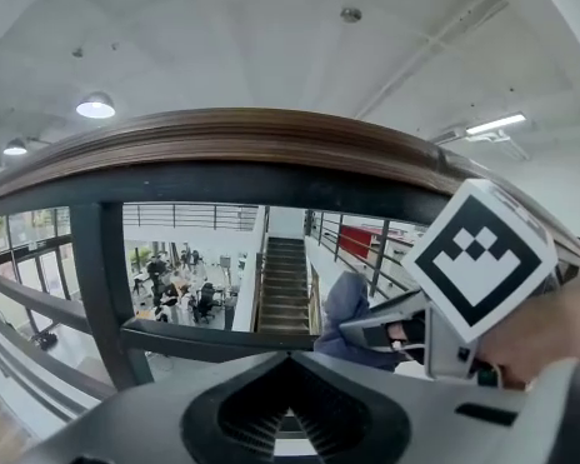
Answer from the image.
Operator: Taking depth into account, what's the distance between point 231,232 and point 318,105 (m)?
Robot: 4.70
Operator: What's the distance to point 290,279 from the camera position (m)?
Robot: 5.19
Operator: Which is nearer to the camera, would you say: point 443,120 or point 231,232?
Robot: point 443,120
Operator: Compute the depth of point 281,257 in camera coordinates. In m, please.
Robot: 5.79
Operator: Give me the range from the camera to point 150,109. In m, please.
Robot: 3.98
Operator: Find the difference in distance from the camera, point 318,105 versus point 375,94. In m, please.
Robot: 1.05
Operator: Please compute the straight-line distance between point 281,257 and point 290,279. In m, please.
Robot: 0.87
